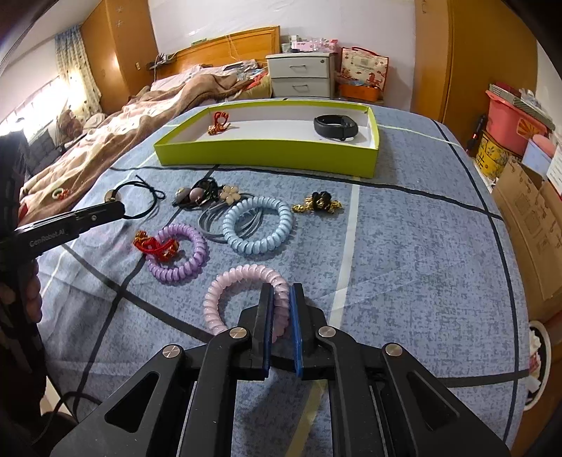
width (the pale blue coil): 0.052 m
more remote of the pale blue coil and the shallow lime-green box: The shallow lime-green box
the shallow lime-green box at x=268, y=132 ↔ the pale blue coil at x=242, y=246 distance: 0.202 m
